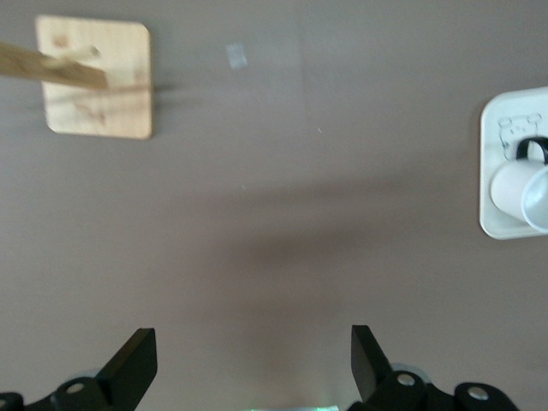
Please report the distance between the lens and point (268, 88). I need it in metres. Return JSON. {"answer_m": 0.487}
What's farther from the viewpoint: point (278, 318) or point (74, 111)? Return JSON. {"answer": "point (278, 318)"}
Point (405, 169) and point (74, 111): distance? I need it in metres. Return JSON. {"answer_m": 0.514}
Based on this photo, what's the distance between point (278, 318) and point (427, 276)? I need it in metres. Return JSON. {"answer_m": 0.262}
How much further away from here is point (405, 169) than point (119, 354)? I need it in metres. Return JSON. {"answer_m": 0.384}
